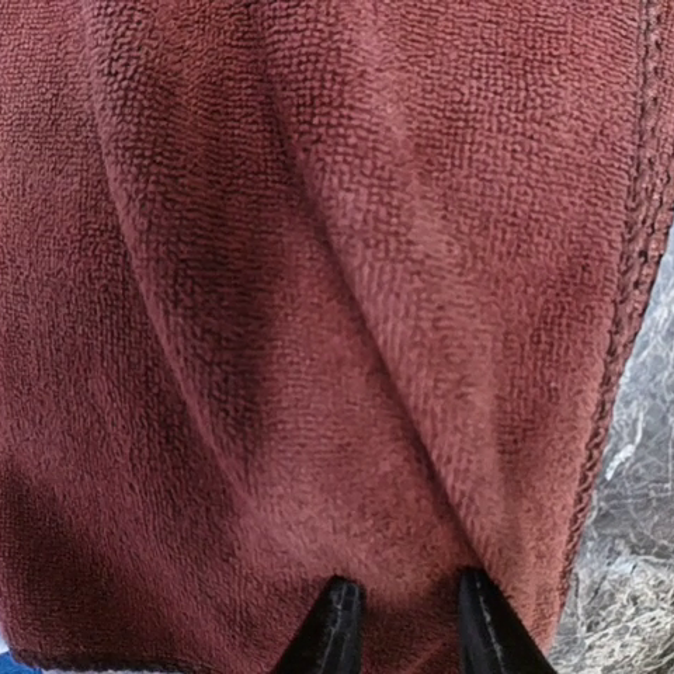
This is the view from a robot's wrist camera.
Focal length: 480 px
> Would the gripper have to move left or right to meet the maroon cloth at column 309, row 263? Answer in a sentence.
Relative to the end effector, the maroon cloth at column 309, row 263 falls on the left.
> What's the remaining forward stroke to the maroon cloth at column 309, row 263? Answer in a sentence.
Along the gripper's pointing direction, the maroon cloth at column 309, row 263 lies ahead of the fingertips by 1.3 centimetres.
